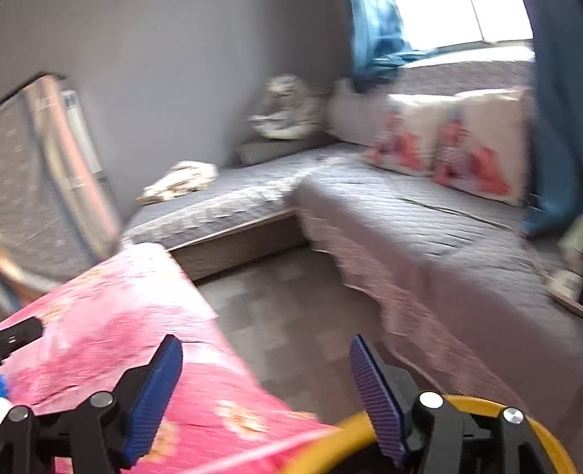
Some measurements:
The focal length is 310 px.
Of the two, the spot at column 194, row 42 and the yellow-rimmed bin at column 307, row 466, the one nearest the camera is the yellow-rimmed bin at column 307, row 466.
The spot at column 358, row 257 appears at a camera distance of 92 centimetres.
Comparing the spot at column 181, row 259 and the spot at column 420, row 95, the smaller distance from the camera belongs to the spot at column 420, row 95.
